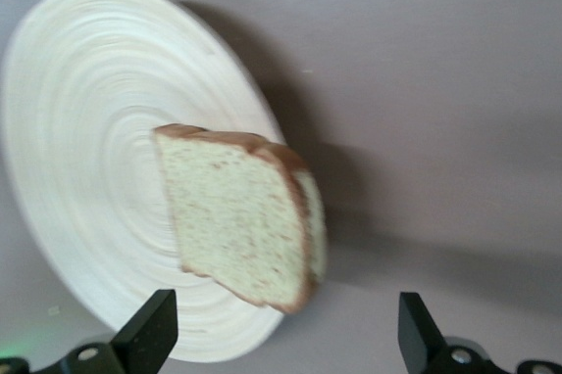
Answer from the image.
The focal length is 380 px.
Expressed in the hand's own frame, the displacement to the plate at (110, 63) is 137 millimeters left, 118 millimeters up and 125 millimeters forward.
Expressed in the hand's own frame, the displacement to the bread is 30 millimeters left, 29 millimeters up and 64 millimeters forward.
